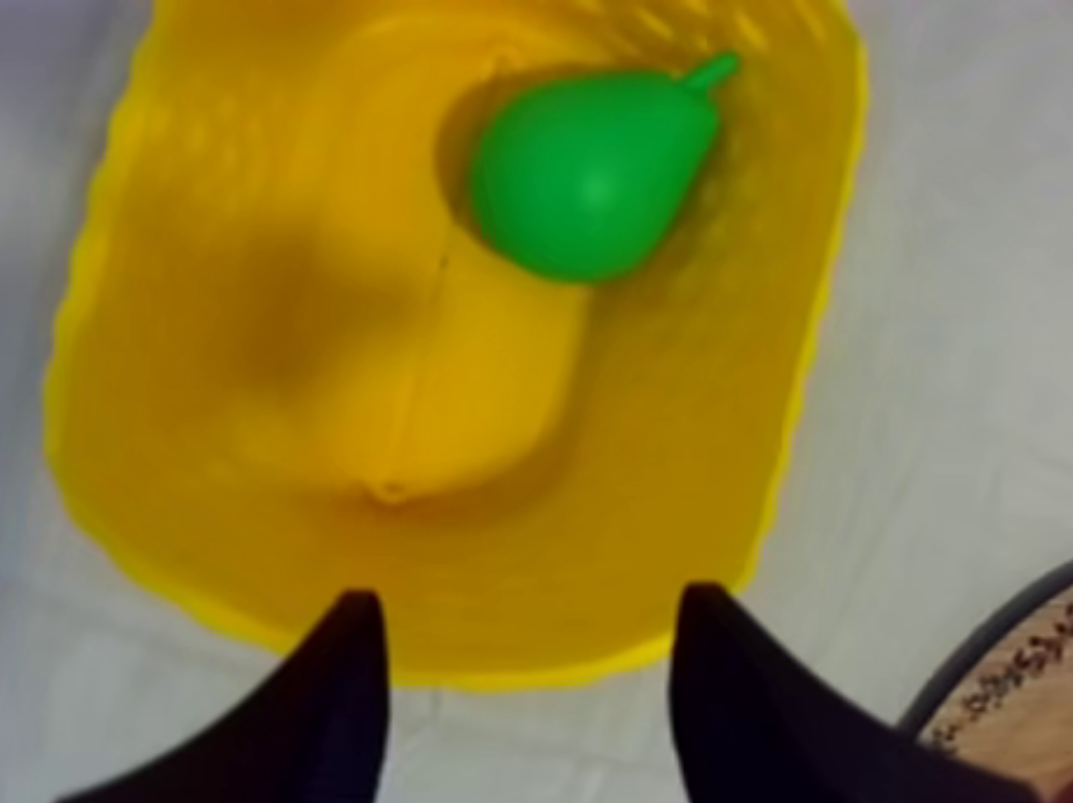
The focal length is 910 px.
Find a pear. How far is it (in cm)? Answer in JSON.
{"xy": [592, 151], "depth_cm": 25.8}
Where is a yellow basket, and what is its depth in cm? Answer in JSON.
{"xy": [531, 564], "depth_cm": 29.4}
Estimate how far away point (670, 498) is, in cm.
27.2
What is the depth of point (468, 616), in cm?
25.6
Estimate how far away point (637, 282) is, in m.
0.308
